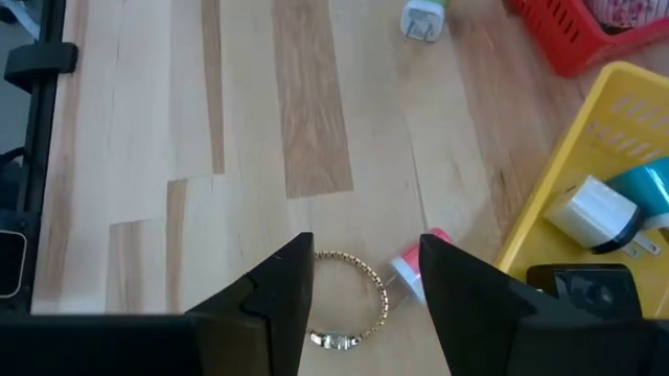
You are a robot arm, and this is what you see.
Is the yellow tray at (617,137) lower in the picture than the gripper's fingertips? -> No.
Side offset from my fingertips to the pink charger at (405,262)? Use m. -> Maybe 0.03 m to the right.
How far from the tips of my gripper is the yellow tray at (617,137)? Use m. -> 0.19 m from the fingertips.
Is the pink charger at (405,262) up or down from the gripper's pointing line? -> The gripper should go down.
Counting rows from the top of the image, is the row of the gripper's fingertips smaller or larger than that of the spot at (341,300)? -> The row number is smaller for the gripper's fingertips.
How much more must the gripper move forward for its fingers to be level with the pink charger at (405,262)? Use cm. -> 7 cm along the approach axis.
